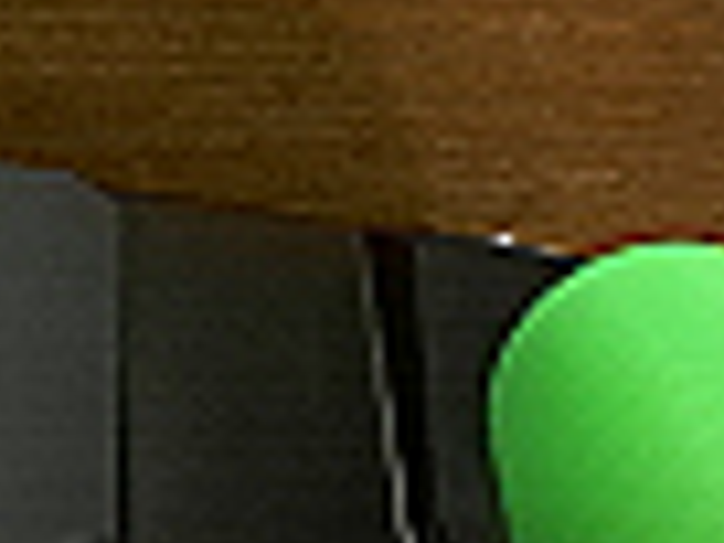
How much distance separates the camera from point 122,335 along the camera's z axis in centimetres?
52.5

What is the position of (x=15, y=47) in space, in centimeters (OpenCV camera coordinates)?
(-28.3, -18.4, 79.4)

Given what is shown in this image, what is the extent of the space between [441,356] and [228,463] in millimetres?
147

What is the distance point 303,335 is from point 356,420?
61 mm

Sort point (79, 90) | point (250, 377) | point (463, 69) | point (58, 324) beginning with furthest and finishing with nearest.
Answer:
point (463, 69)
point (79, 90)
point (250, 377)
point (58, 324)

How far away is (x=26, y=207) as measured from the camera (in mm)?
487

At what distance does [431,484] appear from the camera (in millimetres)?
580

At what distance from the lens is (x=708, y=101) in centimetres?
121.6

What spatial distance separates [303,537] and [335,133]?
47.1 cm

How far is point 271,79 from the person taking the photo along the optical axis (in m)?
0.91

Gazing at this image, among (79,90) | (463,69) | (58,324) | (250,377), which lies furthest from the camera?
(463,69)

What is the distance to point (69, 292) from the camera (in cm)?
48.4

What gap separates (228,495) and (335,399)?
9.1 centimetres

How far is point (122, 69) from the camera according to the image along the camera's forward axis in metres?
0.84

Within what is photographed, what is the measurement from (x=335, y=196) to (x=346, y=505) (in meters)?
0.41

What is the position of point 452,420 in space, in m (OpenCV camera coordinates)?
(0.056, 0.091, 0.595)

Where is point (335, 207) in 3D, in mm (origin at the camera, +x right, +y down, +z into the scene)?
(-24, -60, 906)

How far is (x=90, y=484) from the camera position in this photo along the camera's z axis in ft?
1.52

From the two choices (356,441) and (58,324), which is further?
(356,441)

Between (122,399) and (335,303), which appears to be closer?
(122,399)

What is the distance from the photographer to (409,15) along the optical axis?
100.4 cm

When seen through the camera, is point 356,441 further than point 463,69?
No

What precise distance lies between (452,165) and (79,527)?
634 millimetres
